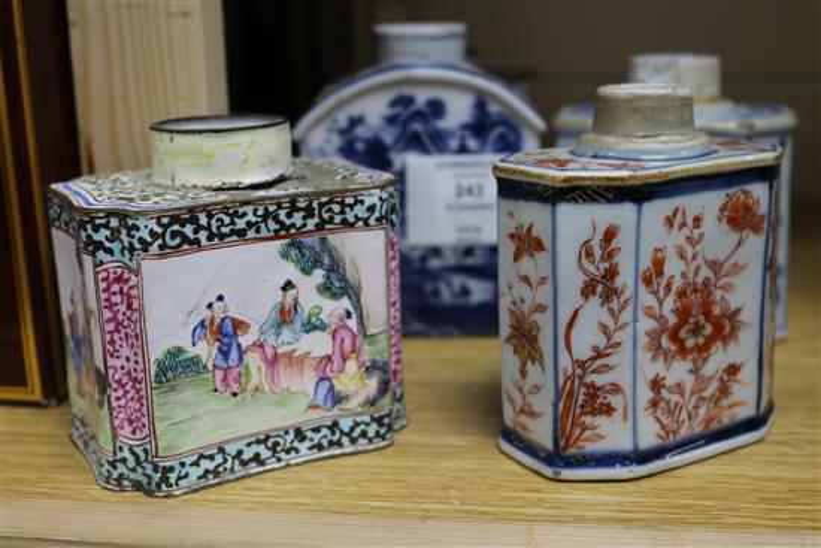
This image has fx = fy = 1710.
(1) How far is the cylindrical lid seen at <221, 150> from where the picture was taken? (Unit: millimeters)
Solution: 469
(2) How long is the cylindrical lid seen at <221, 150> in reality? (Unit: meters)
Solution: 0.038
